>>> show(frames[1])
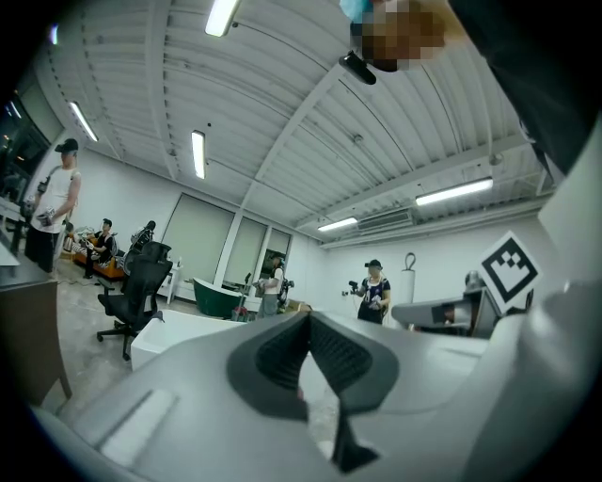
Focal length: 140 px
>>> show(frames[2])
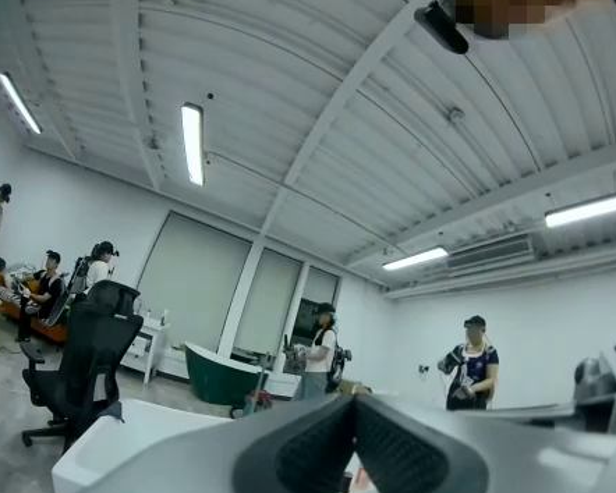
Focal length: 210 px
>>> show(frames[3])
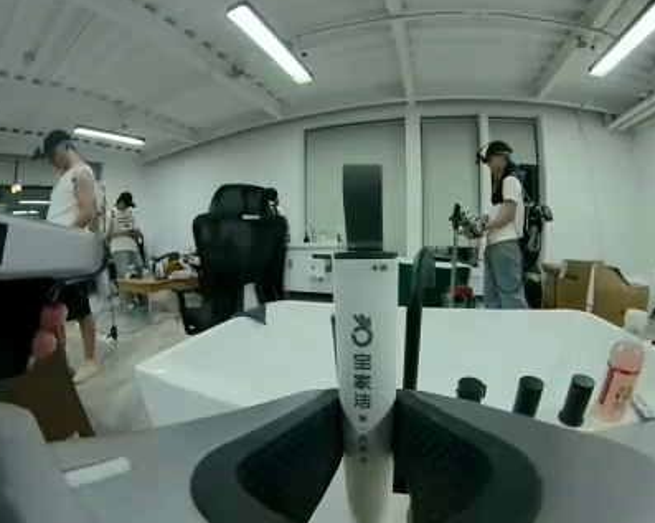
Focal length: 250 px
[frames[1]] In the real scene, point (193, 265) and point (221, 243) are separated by 0.88 m, point to point.
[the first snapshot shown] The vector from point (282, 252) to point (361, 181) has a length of 2.95 m.
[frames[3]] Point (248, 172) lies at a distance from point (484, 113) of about 3.54 m.
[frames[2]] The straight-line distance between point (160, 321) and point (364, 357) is 3.59 m.
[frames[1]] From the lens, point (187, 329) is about 0.87 m away.
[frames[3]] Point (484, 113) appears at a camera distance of 2.54 m.
